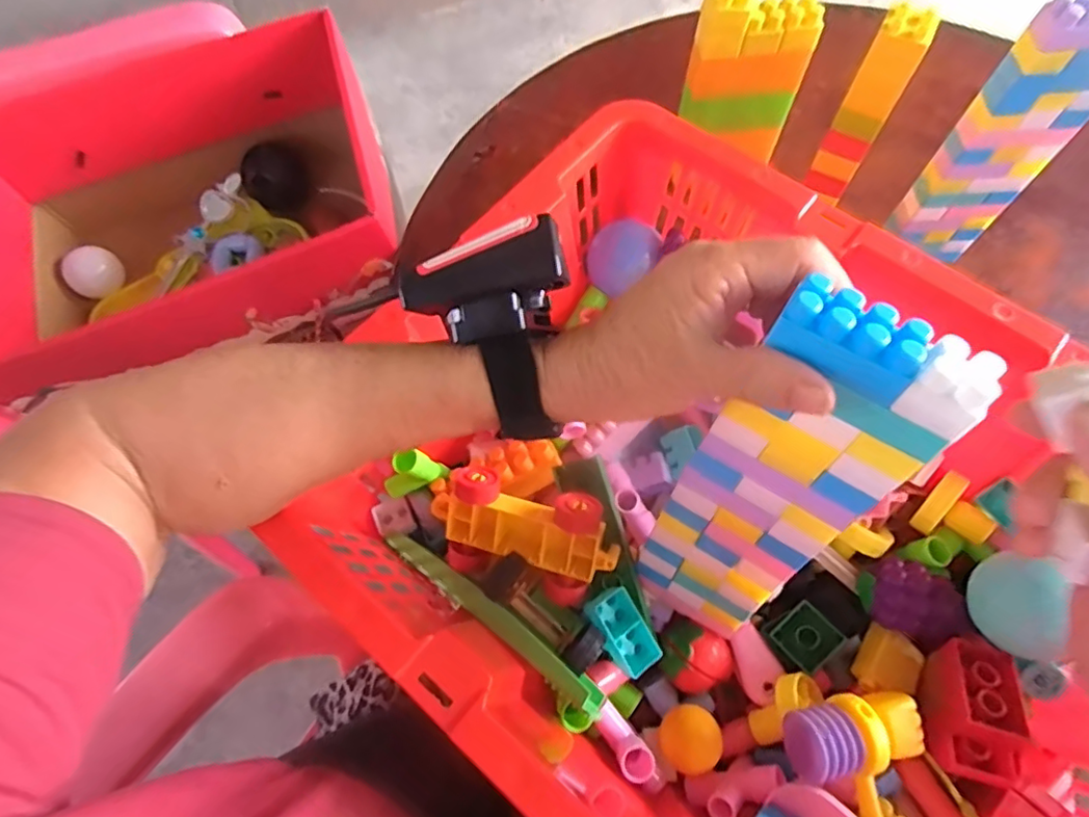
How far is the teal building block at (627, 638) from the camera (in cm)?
36.9
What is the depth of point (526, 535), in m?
0.364
